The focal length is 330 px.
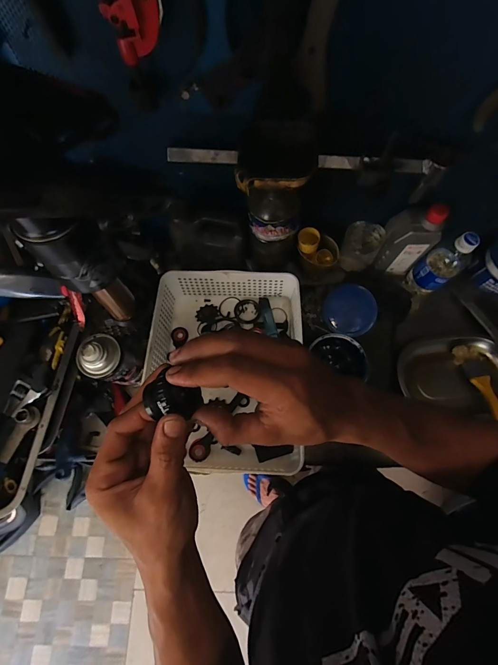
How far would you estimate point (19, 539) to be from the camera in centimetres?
123.8

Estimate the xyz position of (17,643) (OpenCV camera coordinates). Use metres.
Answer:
(-0.813, 1.092, 1.143)

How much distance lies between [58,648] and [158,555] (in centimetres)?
143.1

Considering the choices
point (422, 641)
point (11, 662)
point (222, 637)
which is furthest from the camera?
point (11, 662)

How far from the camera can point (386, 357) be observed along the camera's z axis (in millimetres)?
617

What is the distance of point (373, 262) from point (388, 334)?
5.67 inches

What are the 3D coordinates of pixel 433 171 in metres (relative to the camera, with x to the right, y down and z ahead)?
(0.263, -0.229, 0.464)

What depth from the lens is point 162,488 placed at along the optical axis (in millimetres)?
229

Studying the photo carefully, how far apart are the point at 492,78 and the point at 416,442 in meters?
0.420

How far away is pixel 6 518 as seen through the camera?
3.855 ft

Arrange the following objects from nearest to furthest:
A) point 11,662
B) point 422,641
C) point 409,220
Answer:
1. point 422,641
2. point 409,220
3. point 11,662

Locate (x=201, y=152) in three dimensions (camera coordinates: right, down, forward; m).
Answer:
(-0.065, -0.247, 0.449)

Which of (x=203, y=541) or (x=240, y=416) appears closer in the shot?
(x=240, y=416)

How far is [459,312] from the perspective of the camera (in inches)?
25.97

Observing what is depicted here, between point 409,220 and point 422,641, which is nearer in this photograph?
point 422,641

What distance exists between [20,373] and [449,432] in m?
0.584

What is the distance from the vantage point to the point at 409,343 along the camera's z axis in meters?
0.636

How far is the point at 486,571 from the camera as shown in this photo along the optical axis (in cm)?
20.4

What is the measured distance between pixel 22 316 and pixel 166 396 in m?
0.460

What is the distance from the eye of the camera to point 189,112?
1.303ft

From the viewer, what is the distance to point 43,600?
118.8 centimetres

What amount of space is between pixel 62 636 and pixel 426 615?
150.4 centimetres

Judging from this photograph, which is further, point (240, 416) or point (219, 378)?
point (240, 416)
